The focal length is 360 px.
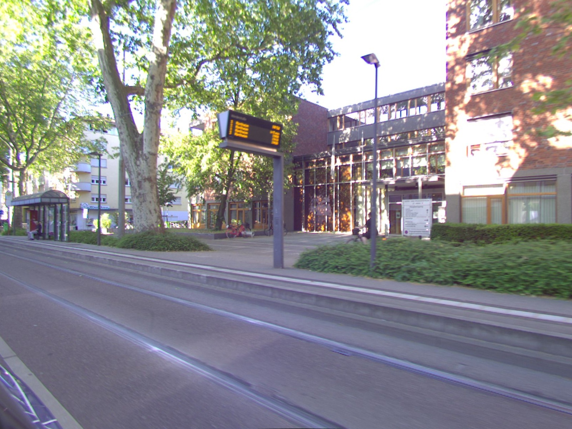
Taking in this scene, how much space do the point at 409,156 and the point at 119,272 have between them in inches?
909

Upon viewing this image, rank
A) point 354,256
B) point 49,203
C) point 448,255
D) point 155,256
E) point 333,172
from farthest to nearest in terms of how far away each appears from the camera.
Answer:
point 333,172 > point 49,203 > point 155,256 > point 354,256 > point 448,255

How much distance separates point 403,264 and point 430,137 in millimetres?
21642

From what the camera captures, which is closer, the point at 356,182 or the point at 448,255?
the point at 448,255

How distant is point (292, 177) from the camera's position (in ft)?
117

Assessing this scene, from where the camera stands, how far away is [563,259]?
5.53m

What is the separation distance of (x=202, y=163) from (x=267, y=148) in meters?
20.5

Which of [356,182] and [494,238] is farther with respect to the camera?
[356,182]

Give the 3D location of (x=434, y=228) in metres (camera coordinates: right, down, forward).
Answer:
(6.90, 0.64, 16.18)

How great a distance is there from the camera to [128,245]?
50.1 ft

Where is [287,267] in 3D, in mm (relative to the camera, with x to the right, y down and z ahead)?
(43, 1320, 9090)

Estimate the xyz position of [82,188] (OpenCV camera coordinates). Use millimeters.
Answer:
(-30122, -3799, 54425)

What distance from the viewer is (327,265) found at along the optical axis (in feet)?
27.7

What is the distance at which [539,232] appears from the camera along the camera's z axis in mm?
13380

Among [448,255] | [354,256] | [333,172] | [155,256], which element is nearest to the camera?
[448,255]

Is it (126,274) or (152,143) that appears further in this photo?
(152,143)

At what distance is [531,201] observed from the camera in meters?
15.6

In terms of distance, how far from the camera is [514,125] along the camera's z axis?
1569 cm

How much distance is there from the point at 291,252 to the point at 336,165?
17782mm

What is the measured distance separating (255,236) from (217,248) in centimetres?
873

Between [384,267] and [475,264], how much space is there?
67.9 inches

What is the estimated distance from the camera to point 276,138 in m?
8.74

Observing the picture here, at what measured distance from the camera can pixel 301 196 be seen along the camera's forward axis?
120 ft
